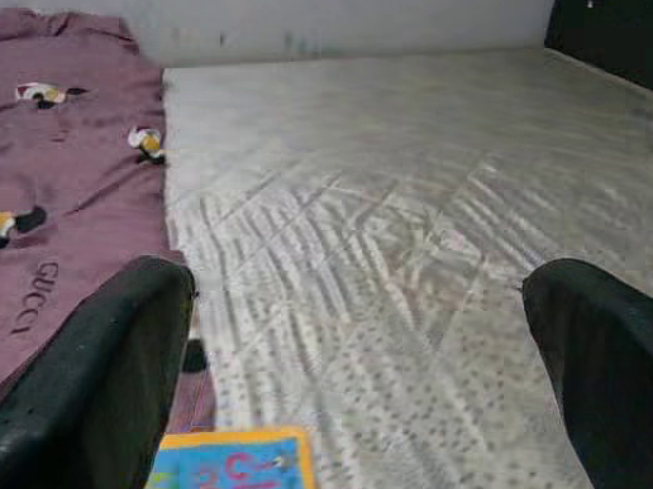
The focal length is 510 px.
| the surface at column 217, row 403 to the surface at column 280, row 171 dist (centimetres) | 47 |
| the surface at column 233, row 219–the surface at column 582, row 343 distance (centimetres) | 70 |
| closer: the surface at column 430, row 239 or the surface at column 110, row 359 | surface at column 110, row 359 |
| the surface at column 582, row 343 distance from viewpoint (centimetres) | 8 |
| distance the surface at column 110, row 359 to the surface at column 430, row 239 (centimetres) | 69 |
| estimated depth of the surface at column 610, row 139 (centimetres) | 104 |
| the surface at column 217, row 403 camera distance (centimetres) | 50 |
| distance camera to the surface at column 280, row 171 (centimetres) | 88 |
